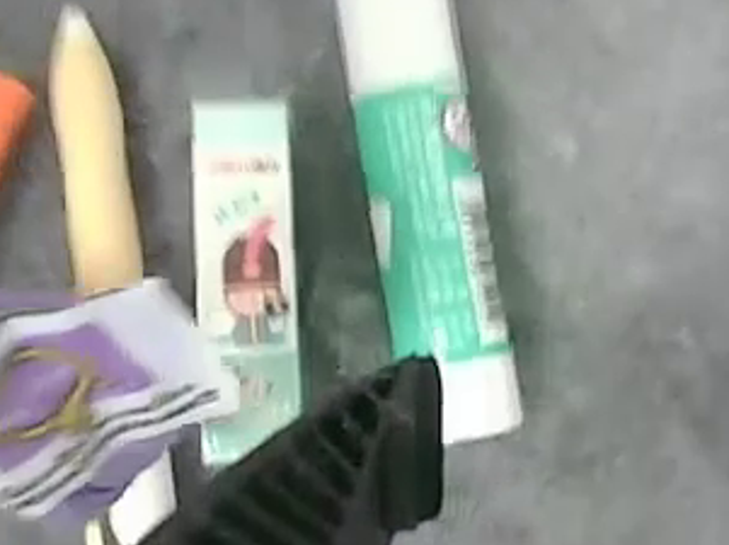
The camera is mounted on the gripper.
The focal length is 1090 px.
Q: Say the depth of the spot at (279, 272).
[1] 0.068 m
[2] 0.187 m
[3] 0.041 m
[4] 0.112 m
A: [2] 0.187 m
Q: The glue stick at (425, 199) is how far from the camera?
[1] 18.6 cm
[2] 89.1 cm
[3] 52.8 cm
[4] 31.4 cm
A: [1] 18.6 cm
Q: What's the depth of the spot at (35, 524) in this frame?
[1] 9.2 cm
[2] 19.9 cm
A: [2] 19.9 cm
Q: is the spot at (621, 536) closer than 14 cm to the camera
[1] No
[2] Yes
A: [1] No
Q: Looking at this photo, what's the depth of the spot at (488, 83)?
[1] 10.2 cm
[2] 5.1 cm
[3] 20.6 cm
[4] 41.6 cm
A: [3] 20.6 cm
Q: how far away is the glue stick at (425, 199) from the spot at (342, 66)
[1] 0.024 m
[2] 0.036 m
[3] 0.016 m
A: [2] 0.036 m
